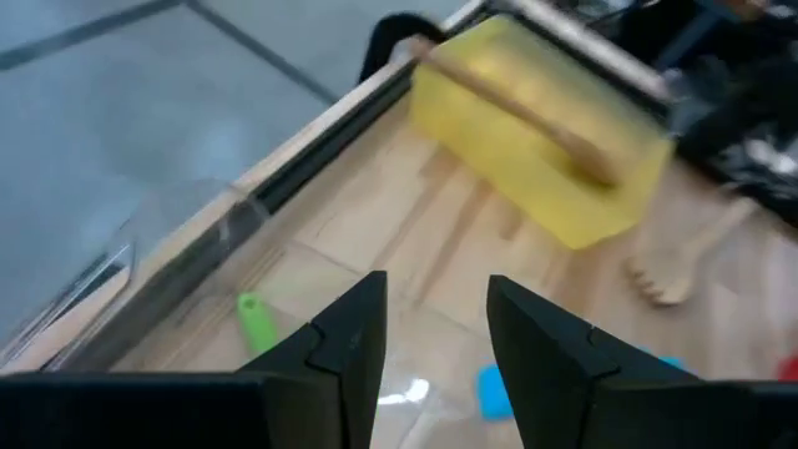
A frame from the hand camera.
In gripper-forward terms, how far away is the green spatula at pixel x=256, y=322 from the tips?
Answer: around 5.9 in
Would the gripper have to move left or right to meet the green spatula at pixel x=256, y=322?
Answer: left
